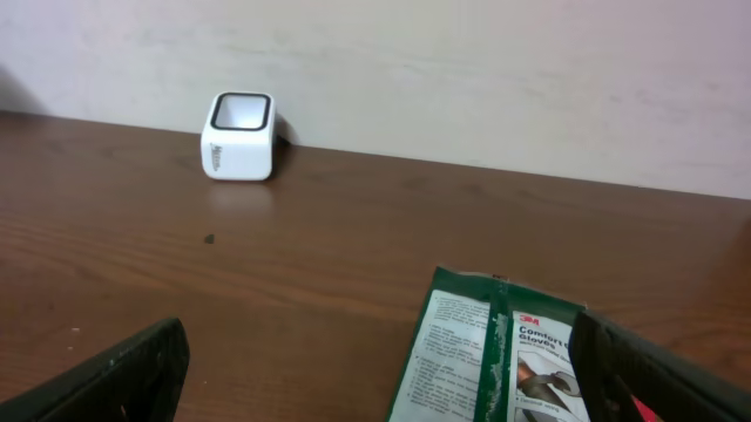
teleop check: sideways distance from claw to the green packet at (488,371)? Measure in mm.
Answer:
Seen from the wrist camera, the green packet at (488,371) is offset from the fingertips by 81 millimeters to the right.
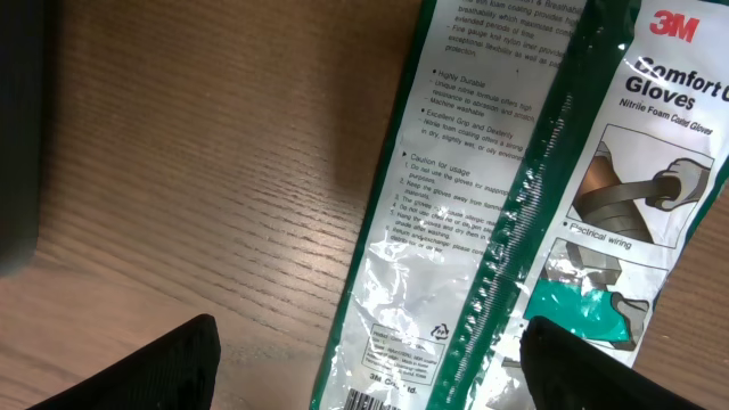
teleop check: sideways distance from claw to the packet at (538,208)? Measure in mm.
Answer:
Seen from the wrist camera, the packet at (538,208) is offset from the fingertips by 72 millimeters to the right.
